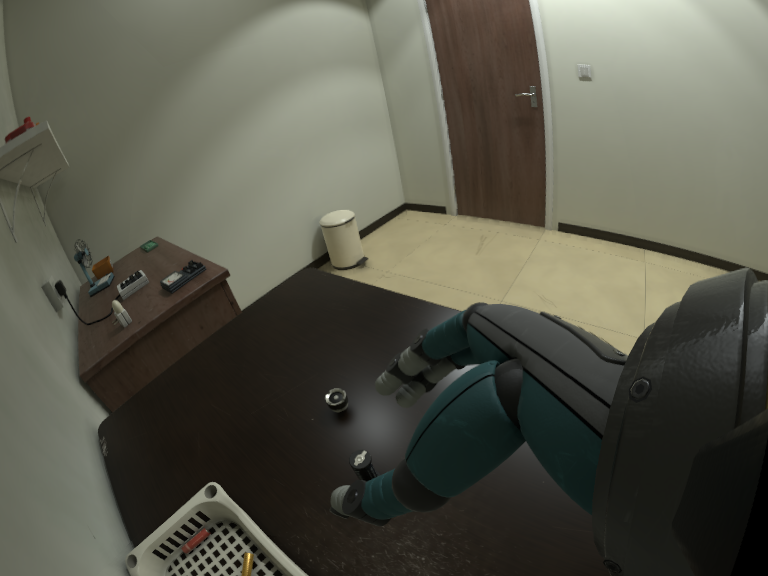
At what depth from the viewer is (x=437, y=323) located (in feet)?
1.706

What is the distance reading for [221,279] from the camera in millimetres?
740

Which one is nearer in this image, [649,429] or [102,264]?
[649,429]

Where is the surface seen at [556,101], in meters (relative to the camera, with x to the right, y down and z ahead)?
(1.146, -1.238, 1.714)

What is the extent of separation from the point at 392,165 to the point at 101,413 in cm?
277.2

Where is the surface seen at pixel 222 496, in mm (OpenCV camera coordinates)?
(-177, 229, 277)

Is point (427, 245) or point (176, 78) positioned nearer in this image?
point (176, 78)

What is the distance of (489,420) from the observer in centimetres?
6.8

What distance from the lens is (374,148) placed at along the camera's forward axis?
2570mm

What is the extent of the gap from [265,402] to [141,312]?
49.1 centimetres

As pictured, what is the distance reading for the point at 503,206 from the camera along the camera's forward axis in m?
2.437

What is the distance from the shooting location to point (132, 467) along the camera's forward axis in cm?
34.5

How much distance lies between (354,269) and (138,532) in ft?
6.853

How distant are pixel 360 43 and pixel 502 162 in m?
1.500

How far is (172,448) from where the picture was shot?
37.7 centimetres

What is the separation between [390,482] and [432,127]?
2738 mm

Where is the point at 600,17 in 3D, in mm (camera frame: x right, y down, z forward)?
(1316, -1644, 1179)

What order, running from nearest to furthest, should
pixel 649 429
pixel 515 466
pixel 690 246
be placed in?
pixel 649 429
pixel 515 466
pixel 690 246

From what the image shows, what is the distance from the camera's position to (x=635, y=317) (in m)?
1.347

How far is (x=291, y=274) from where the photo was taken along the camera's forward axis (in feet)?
7.327

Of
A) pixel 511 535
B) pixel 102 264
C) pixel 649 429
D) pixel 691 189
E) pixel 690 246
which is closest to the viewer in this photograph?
pixel 649 429

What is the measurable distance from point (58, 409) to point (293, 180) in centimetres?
197.1
